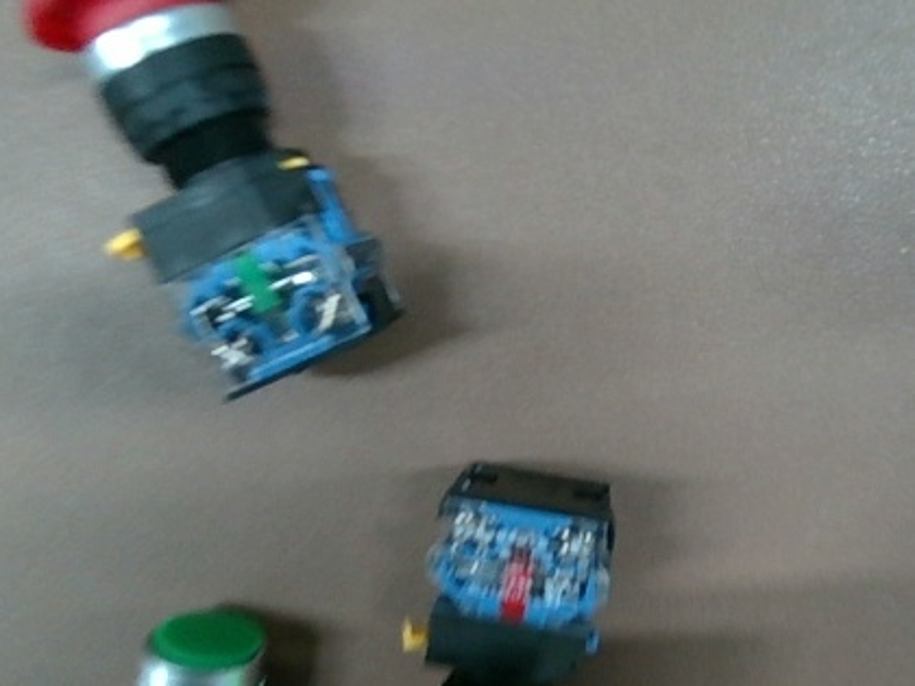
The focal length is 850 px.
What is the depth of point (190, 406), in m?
0.194
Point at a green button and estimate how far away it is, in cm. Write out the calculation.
Pixel: (214, 639)
Endpoints: (151, 640), (262, 640)
Size in the image = 262 − 151 = 111 px
Actual size ≈ 2.4 cm
Depth = focal length × actual size / size in the image = 850 × 2.4 / 111 = 18.4 cm
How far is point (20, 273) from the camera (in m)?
0.188
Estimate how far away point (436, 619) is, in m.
0.170
